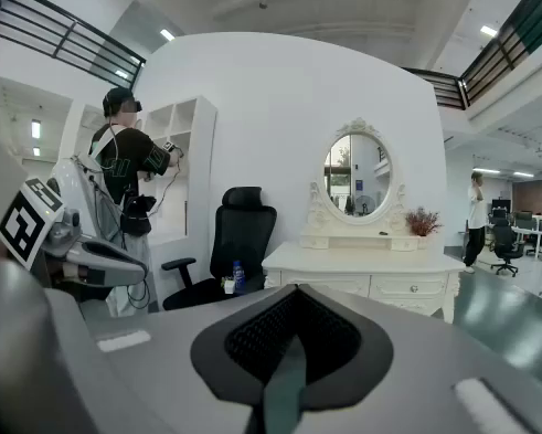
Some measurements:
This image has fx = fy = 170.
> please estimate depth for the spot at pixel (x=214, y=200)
1.45 m
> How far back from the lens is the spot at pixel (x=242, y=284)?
1.10 m
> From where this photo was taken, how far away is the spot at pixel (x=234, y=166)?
1.36 m
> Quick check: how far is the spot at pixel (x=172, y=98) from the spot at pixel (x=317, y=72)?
1.64 m
